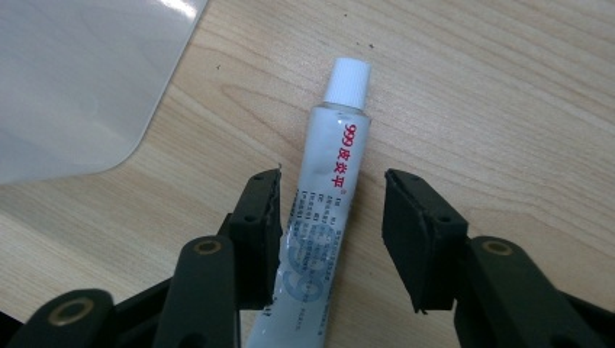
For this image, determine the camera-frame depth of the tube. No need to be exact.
12 centimetres, roughly.
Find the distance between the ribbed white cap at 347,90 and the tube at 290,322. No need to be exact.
9 centimetres
